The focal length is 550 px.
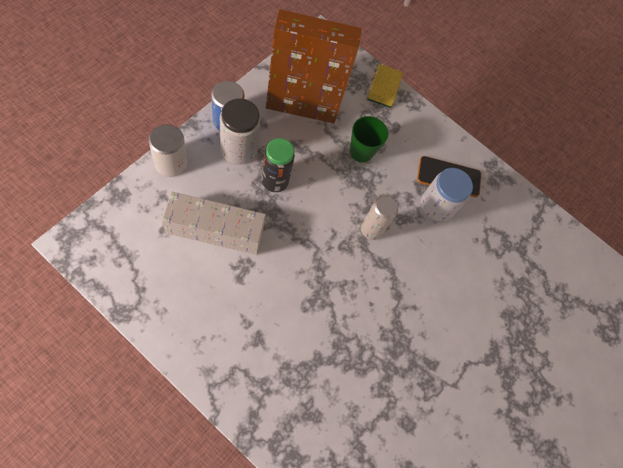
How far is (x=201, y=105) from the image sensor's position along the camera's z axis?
220.9 centimetres

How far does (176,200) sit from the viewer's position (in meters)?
1.161

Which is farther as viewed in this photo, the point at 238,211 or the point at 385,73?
the point at 385,73

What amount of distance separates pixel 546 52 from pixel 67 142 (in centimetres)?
214.9

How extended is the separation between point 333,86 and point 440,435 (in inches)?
30.95

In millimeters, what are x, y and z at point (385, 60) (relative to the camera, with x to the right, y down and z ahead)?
(329, -767, 2429)

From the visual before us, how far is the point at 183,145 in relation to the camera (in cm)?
118.0

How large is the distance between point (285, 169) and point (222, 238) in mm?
199

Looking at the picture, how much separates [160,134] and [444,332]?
0.751 m

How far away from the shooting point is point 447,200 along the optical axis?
1.222 metres

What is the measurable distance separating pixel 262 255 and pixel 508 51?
1904 millimetres

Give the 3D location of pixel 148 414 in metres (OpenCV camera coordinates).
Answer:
(-0.522, 0.577, 1.757)

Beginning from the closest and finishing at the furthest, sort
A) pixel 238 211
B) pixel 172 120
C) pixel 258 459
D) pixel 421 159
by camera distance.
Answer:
pixel 258 459, pixel 238 211, pixel 421 159, pixel 172 120

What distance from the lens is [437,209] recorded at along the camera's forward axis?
1263 millimetres

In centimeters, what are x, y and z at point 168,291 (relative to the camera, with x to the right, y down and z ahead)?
(-30.2, 12.1, 116.0)

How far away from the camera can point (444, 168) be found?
1362 mm

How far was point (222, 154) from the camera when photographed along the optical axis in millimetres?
1290

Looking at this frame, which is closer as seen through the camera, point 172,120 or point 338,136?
point 338,136

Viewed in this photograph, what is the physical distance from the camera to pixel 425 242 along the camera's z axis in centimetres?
128.8

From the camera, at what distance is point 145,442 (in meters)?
1.725

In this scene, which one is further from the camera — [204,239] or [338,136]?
[338,136]

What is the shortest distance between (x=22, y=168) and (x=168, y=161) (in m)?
1.107

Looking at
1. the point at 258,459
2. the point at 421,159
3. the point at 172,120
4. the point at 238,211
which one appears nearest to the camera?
the point at 258,459
